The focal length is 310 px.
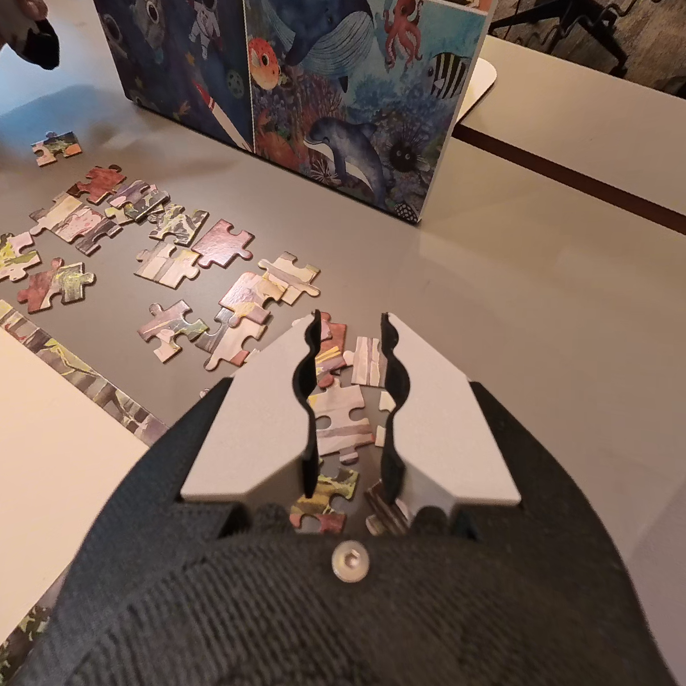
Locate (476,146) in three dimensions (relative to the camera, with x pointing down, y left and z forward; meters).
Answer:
(-0.170, -0.117, 0.270)

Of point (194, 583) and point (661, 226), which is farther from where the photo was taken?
point (661, 226)

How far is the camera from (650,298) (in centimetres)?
20.4

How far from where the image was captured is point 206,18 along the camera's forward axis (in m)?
0.219

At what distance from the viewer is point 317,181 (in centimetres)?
25.7

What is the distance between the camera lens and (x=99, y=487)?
0.167 metres

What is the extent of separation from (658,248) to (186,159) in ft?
1.226

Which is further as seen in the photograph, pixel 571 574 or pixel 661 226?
pixel 661 226

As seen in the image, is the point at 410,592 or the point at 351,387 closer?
the point at 410,592

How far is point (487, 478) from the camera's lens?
0.214ft

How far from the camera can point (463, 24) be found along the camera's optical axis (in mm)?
154

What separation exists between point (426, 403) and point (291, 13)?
244 mm

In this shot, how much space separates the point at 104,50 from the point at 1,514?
44.0cm

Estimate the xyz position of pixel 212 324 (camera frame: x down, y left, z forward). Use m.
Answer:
(-0.011, 0.083, 0.205)

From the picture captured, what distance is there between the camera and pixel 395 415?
8.1 cm

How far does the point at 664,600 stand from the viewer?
0.139 m

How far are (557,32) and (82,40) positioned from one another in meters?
2.039

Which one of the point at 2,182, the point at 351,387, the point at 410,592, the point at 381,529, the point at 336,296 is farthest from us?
the point at 2,182

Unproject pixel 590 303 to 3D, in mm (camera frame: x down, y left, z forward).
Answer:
(-25, -165, 204)

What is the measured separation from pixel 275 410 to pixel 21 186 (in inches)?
12.96

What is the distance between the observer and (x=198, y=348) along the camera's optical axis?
0.199 meters

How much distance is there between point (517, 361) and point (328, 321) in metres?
0.120

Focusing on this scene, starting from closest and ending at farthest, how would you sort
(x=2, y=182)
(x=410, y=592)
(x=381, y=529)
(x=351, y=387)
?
1. (x=410, y=592)
2. (x=381, y=529)
3. (x=351, y=387)
4. (x=2, y=182)
